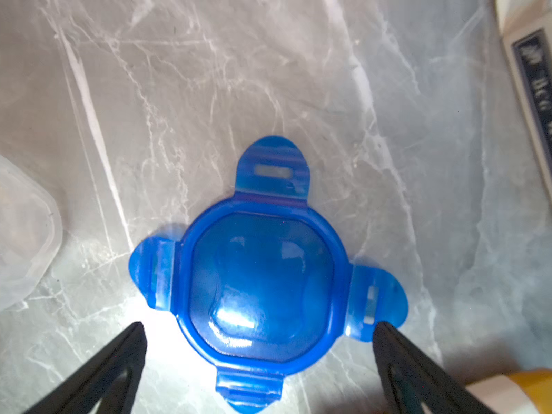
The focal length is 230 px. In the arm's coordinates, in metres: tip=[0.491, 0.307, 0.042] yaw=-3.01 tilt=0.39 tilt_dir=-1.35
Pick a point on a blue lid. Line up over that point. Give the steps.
Blue lid: pixel (263, 283)
Spot straight below the gripper: (262, 308)
Gap right in the picture ~ 0.001 m
Gap up in the picture ~ 0.012 m
Picture right, in the arm's axes = (cos(yaw), sin(yaw)) = (cos(-3.01), sin(-3.01)) = (-0.991, -0.131)
Picture up, in the arm's axes = (-sin(yaw), cos(yaw)) = (0.131, -0.991)
Move = gap right * picture right + gap up * picture up = 0.001 * (-0.991, -0.131) + 0.012 * (0.131, -0.991) = (0.001, -0.012) m
New position = tip + move = (0.491, 0.307) + (0.001, -0.012) = (0.492, 0.295) m
Distance to move = sqrt(0.001**2 + (-0.012)**2) = 0.012 m
Lined up already (within 0.02 m)? 0.012 < 0.02, so yes
